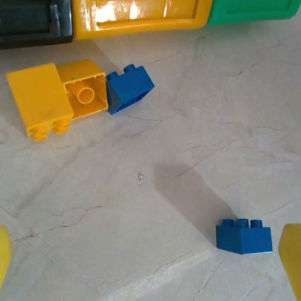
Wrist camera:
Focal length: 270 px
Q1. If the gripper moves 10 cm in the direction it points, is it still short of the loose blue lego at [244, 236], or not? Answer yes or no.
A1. No

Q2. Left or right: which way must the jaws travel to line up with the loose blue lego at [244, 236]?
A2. To bring the tool in line with the loose blue lego at [244, 236], nudge it right.

